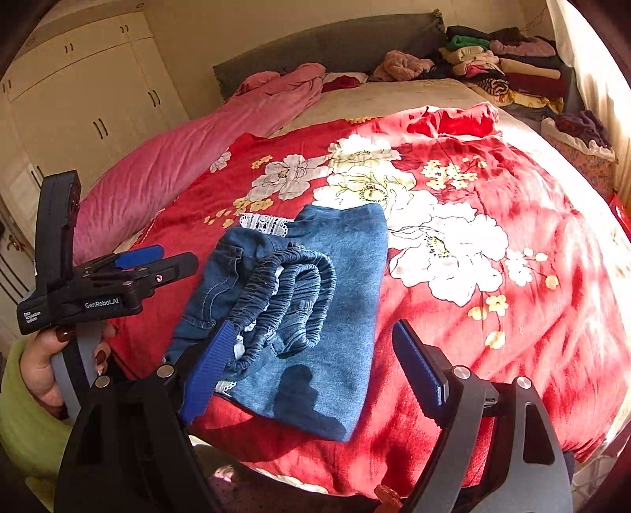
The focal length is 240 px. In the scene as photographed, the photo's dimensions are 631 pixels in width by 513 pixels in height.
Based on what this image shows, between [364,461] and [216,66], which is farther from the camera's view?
[216,66]

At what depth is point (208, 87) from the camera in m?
2.01

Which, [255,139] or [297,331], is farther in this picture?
[255,139]

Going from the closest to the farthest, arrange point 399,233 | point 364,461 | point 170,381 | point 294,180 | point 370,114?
point 170,381 < point 364,461 < point 399,233 < point 294,180 < point 370,114

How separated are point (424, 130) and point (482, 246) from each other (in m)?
0.36

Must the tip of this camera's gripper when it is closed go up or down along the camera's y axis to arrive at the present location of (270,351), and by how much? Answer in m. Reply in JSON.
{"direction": "down", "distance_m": 0.036}

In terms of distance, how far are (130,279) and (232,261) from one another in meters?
0.12

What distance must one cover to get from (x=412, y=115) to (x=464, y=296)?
0.45 metres

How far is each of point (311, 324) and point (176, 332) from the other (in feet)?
0.45

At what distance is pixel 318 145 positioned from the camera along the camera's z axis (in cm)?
48.6

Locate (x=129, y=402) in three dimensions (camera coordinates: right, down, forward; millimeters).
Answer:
(-63, 49, 54)

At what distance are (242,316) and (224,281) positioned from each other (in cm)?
6.4

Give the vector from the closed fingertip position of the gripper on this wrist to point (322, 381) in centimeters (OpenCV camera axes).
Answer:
(0.6, 5.7, 4.1)

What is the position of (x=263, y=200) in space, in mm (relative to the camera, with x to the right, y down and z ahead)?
(-84, -101, 399)

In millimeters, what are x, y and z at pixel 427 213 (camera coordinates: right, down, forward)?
(137, -55, 263)

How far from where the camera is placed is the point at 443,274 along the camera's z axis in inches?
8.02

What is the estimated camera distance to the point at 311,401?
0.16 metres

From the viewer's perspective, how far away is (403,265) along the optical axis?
0.22 metres

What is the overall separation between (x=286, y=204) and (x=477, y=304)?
11.41 inches

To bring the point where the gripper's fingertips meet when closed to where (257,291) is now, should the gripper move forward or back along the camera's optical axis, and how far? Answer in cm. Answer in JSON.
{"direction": "forward", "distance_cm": 5.7}

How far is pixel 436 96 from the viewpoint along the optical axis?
2.502 ft

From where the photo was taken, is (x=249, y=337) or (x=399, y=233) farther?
(x=399, y=233)

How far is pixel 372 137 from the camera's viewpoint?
1.493ft

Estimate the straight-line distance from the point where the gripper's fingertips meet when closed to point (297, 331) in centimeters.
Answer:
5.4

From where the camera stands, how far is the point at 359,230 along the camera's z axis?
10.01 inches

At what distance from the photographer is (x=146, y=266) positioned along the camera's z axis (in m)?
0.14

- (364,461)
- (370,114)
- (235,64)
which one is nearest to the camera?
(364,461)
